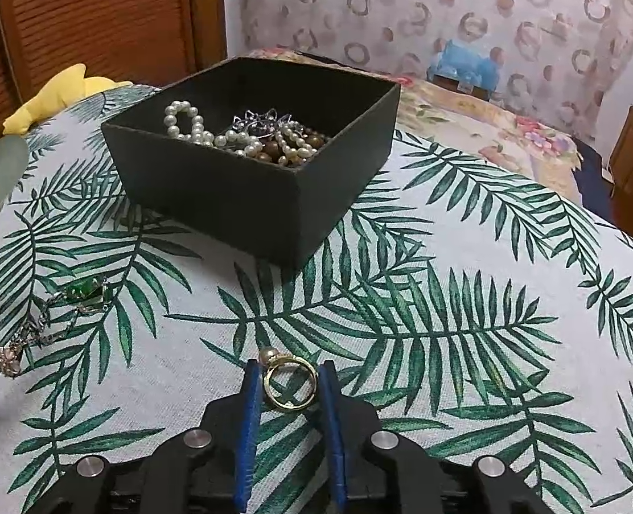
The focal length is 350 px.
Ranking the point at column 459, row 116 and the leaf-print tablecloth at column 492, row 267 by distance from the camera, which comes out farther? The point at column 459, row 116.
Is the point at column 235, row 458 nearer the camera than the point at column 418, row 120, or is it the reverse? The point at column 235, row 458.
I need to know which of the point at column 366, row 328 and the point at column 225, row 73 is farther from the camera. The point at column 225, row 73.
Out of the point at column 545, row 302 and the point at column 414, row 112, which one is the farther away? The point at column 414, row 112.
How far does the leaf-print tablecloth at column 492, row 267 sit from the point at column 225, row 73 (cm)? 21.9cm.
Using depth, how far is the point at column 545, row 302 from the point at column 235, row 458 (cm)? 16.7cm.
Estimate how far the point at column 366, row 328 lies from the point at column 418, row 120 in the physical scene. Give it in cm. 97.4cm.
